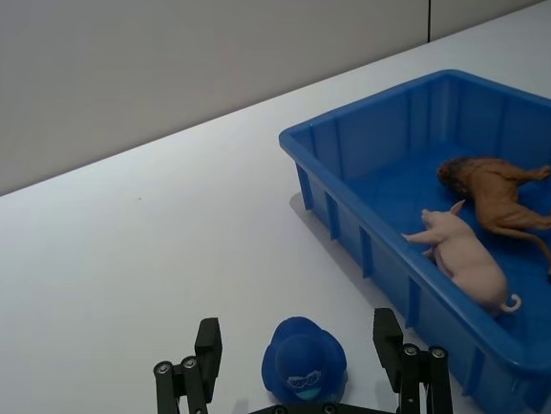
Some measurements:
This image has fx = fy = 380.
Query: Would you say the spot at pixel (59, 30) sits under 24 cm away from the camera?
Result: no
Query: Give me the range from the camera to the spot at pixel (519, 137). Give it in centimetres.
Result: approximately 28.1 cm
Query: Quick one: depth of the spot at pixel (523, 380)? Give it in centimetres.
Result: approximately 13.3 cm
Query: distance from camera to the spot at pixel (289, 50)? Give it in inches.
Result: approximately 20.4 in
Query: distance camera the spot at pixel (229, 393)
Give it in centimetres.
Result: approximately 22.3 cm
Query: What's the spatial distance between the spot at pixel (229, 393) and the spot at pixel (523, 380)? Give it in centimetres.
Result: approximately 15.3 cm
